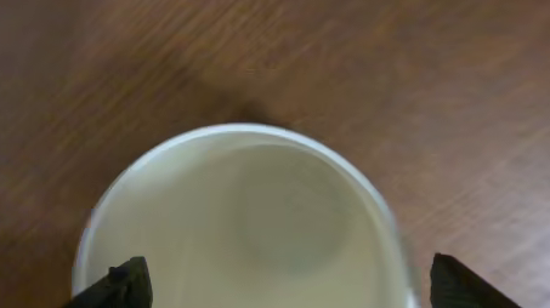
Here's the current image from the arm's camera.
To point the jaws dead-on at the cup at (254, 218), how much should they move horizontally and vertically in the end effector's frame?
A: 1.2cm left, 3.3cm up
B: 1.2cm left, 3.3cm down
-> B: 1.2cm left, 3.3cm down
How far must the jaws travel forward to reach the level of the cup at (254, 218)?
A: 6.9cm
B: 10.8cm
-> A: 6.9cm
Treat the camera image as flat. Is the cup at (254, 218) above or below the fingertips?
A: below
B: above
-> B: above
